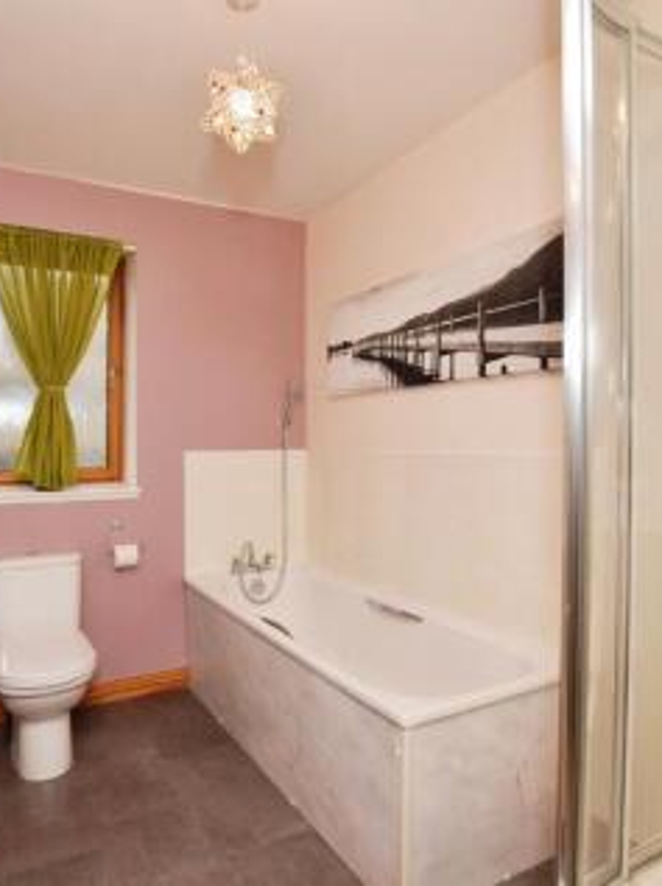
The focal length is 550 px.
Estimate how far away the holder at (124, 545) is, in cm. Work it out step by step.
Edges: (118, 519), (117, 571)
Actual size: about 25.0 cm
Size in the image = sqrt((118 - 117)^2 + (571 - 519)^2) = 52 px
Distance from the camera = focal length * actual size / size in the image = 550 * 25.0 / 52 = 264.4 cm
